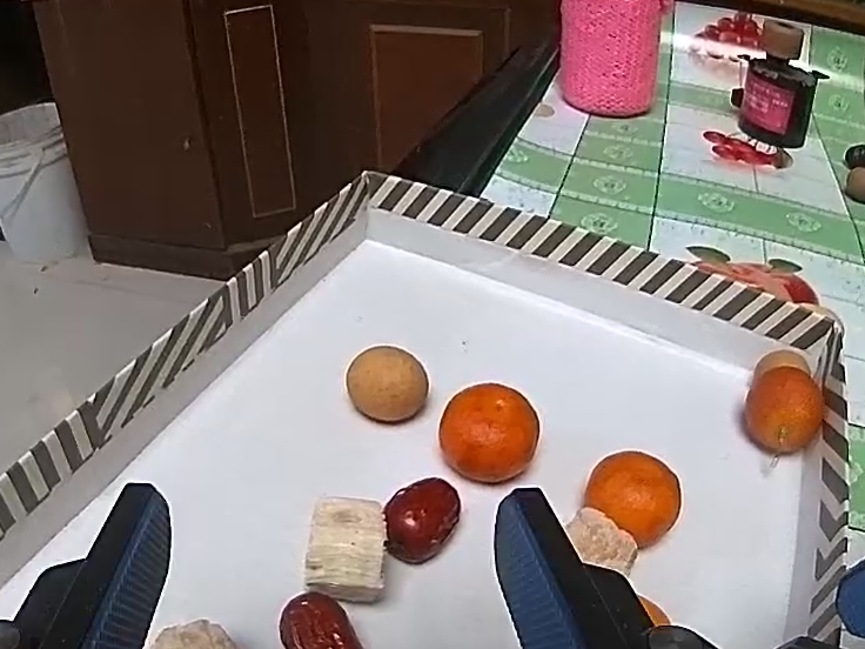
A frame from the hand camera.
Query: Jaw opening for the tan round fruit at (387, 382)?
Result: Around 2.8 cm.
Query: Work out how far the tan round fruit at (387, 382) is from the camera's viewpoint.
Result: Around 24.2 cm.
